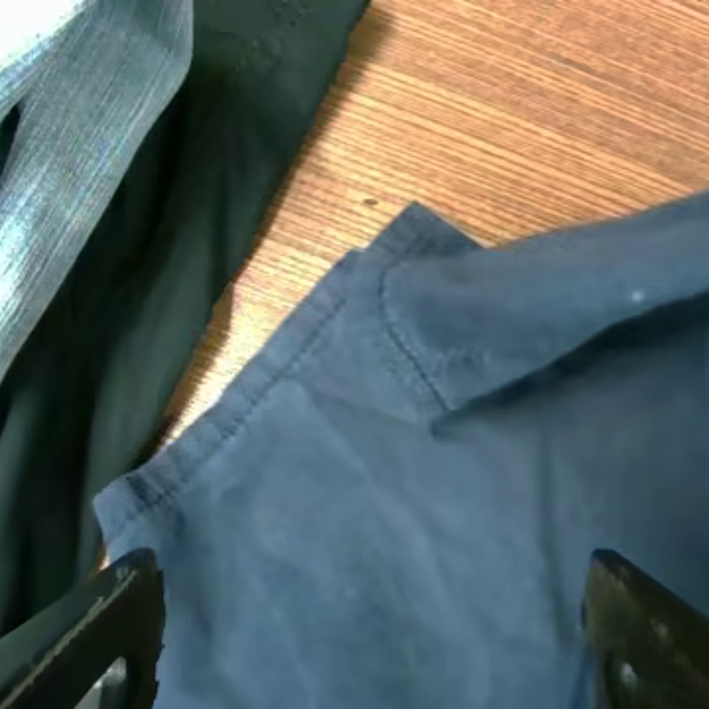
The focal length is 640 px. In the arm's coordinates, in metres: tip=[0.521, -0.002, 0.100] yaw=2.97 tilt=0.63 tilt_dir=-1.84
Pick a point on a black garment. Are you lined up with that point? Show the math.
Black garment: at (4, 552)
Going straight down, the gripper lands at: (351, 520)
Gap right in the image ~ -0.091 m
Gap up in the image ~ -0.007 m
Image right, in the arm's axes = (cos(yaw), sin(yaw)) = (cos(2.97), sin(2.97)) = (-0.985, 0.171)
Image up, in the arm's axes = (-sin(yaw), cos(yaw)) = (-0.171, -0.985)
Move = gap right * image right + gap up * image up = -0.091 * (-0.985, 0.171) + (-0.007) * (-0.171, -0.985) = (0.091, -0.009) m
New position = tip + move = (0.521, -0.002) + (0.091, -0.009) = (0.612, -0.011) m
Distance to move = sqrt(0.091**2 + (-0.009)**2) = 0.091 m
Lined up (within 0.02 m)? 0.091 >= 0.02, so no
